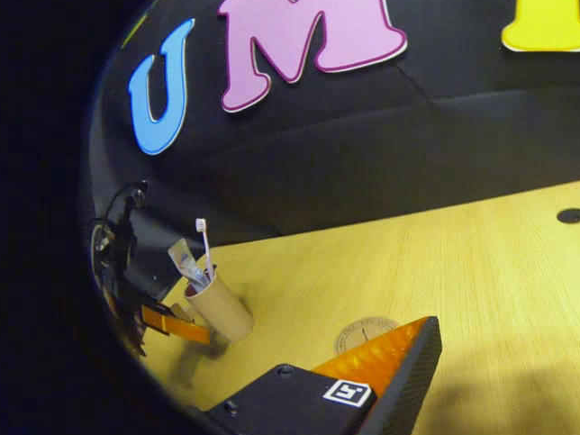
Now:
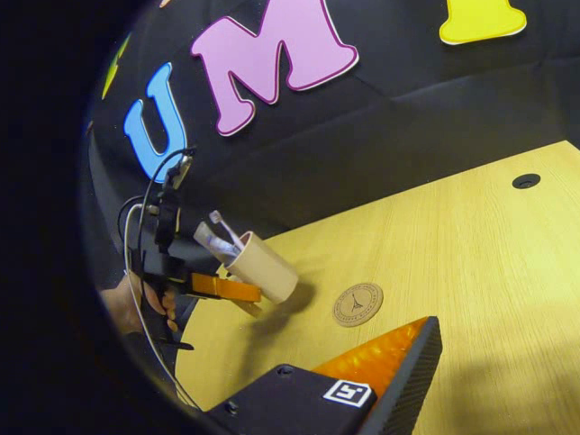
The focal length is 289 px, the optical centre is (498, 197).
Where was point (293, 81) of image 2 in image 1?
[323, 60]
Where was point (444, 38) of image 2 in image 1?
[506, 42]
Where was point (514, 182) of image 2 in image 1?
[560, 214]
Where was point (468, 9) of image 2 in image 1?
[537, 15]
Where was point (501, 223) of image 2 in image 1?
[552, 261]
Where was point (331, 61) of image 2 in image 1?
[374, 45]
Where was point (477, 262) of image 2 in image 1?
[530, 306]
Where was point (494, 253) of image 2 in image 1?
[550, 296]
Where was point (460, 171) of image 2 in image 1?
[492, 195]
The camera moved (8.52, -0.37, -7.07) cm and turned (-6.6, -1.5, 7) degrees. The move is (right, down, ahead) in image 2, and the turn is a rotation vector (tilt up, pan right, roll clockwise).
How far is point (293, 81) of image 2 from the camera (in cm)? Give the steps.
Same point in image 1: (323, 60)
Lens distortion: too large to triangulate
Depth by eye ≈ 40.8 cm
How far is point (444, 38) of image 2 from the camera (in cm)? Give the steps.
Same point in image 1: (506, 42)
Lens distortion: too large to triangulate
Depth by eye ≈ 45.0 cm
